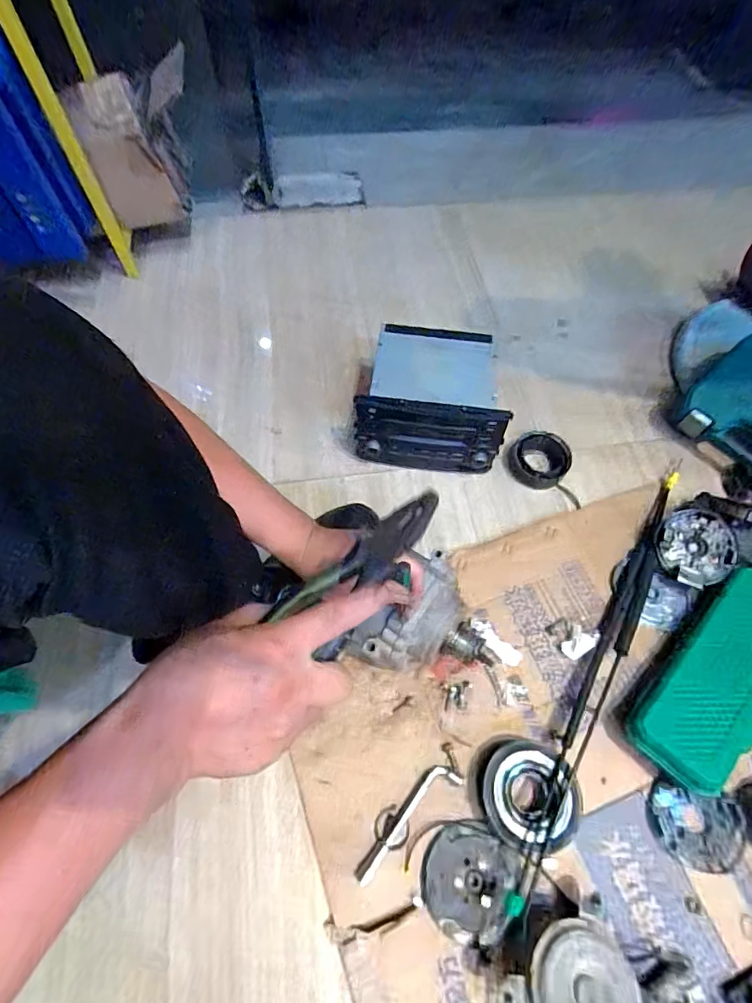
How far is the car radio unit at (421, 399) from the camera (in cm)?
73.8
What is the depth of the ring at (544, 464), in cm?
74.8
